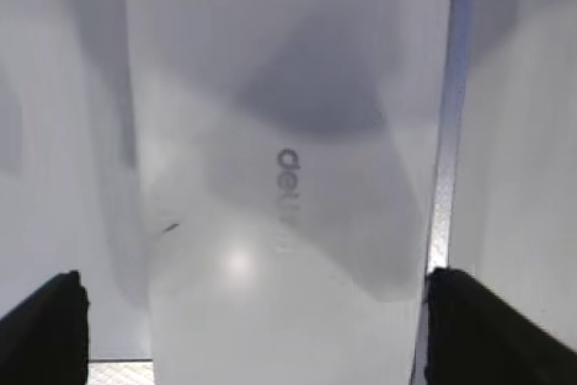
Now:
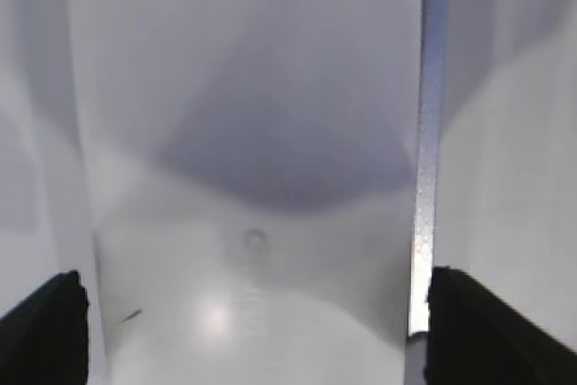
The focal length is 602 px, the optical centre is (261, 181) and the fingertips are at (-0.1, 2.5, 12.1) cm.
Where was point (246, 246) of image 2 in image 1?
[278, 166]
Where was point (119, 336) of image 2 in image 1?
[157, 251]
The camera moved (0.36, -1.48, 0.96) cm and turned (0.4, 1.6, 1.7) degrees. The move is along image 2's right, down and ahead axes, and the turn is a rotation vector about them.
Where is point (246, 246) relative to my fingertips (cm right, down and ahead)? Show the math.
Match in image 1: (278, 166)
Lens distortion: small
Without the rotation = (278, 166) rotated by (-0.4, -1.6, -1.7) degrees = (261, 170)
Shift in y = 170 − 246 = -76 px
Pixels from centre = 170 − 181 = -11 px
Depth = (focal length × move down − pixels from centre × move ahead) ÷ shift = (602 × (-1.48) − (-11) × 0.96) ÷ (-76) = (-890.96 − (-10.56)) ÷ (-76) = -880.4 ÷ (-76) = 11.6 cm
Right of the camera = (x − centre x) × depth ÷ focal length = (246 − 261) × 11.6 ÷ 602 = -0.3 cm
Down from the camera = (y − centre y) × depth ÷ focal length = (246 − 181) × 11.6 ÷ 602 = 1.3 cm
Offset = (right, down, depth) − fingertips = (-0.3, 1.3, 11.6) − (-0.1, 2.5, 12.1) = (-0.2, -1.2, -0.5) cm
Between the fingers? maybe
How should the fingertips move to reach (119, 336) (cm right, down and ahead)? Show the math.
Match in image 1: (157, 251)
Lens distortion: small
Without the rotation = (157, 251) rotated by (-0.4, -1.6, -1.7) degrees = (142, 259)
Shift in y = 259 − 336 = -77 px
Pixels from centre = 259 − 181 = 78 px
Depth = (focal length × move down − pixels from centre × move ahead) ÷ shift = (602 × (-1.48) − 78 × 0.96) ÷ (-77) = (-890.96 − 74.88) ÷ (-77) = -965.84 ÷ (-77) = 12.5 cm
Right of the camera = (x − centre x) × depth ÷ focal length = (119 − 261) × 12.5 ÷ 602 = -2.9 cm
Down from the camera = (y − centre y) × depth ÷ focal length = (336 − 181) × 12.5 ÷ 602 = 3.2 cm
Offset = (right, down, depth) − fingertips = (-2.9, 3.2, 12.5) − (-0.1, 2.5, 12.1) = (-2.8, 0.7, 0.4) cm
Between the fingers? maybe
